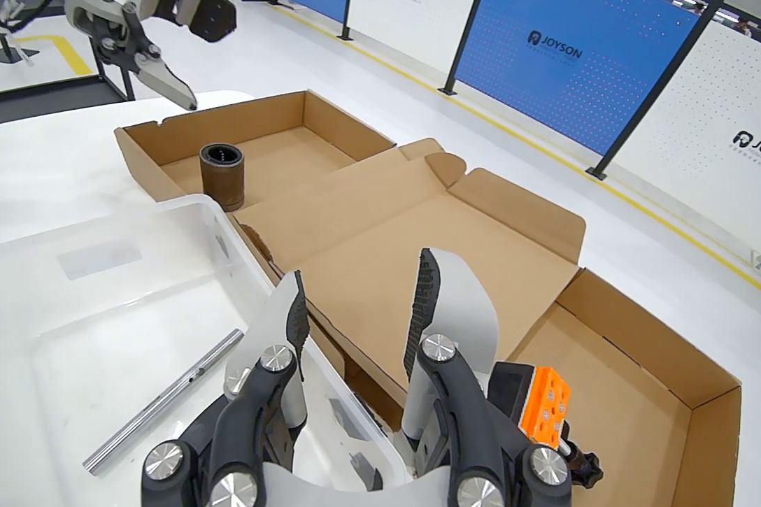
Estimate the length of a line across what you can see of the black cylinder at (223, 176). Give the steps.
Real size ≈ 4.8 cm
Endpoints: (202, 178), (243, 176)
Apparent size = √((243 − 202)² + (178 − 176)²) = 41 px
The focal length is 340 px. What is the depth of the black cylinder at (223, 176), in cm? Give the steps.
Distance = focal length × real size ÷ apparent size = 340 × 4.8 ÷ 41 = 39.8 cm
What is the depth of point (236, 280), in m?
0.328
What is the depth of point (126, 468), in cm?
25.0
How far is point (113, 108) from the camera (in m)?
0.557
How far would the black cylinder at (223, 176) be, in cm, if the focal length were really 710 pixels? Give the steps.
Distance = focal length × real size ÷ apparent size = 710 × 4.8 ÷ 41 = 83.1 cm
